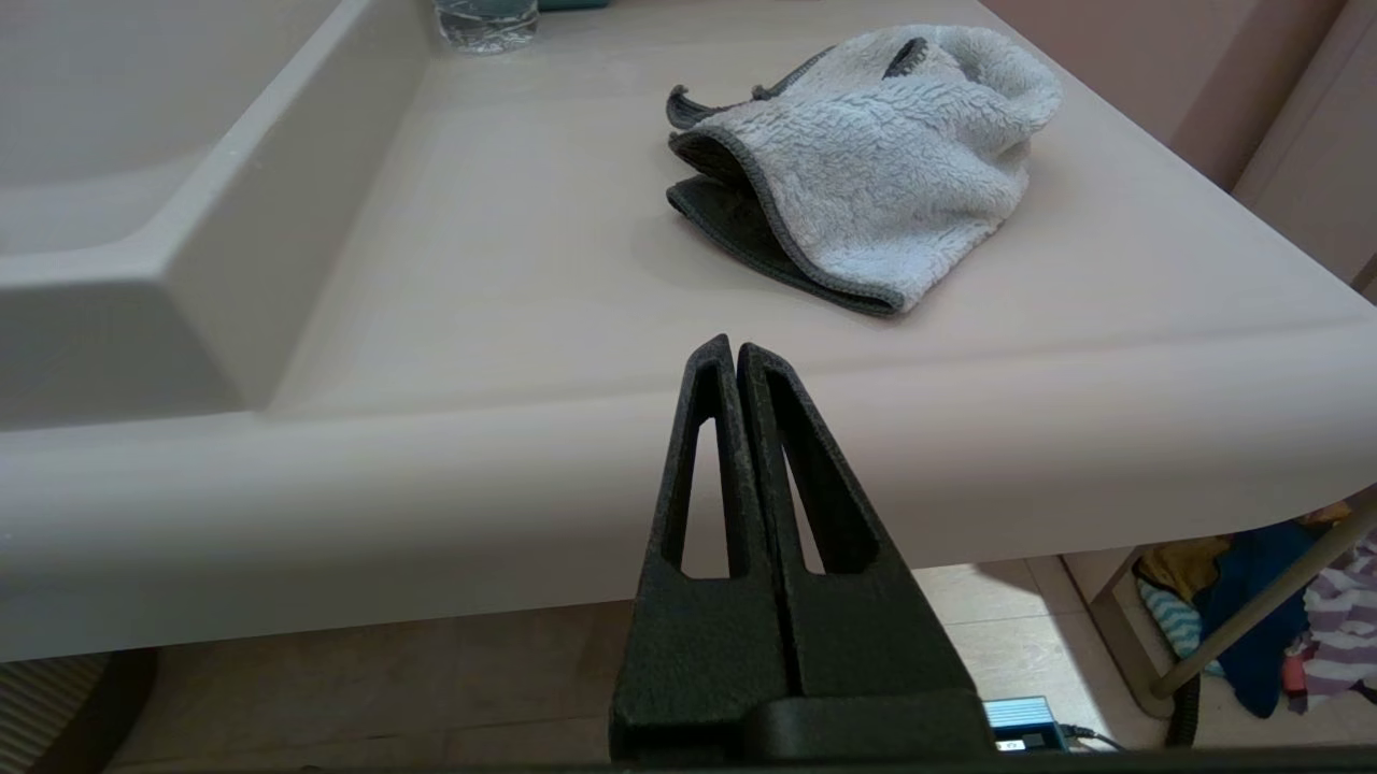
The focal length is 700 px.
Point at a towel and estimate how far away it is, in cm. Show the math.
Location: (882, 162)
Opposite edges: (697, 225), (1040, 129)
Size in pixels = sqrt((1040 - 697)**2 + (225 - 129)**2) = 356 px
Actual size ~ 13.4 cm
Distance = focal length * actual size / size in pixels = 700 * 13.4 / 356 = 26.3 cm
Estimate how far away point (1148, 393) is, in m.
0.21
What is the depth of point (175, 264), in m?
0.19
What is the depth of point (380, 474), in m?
0.21
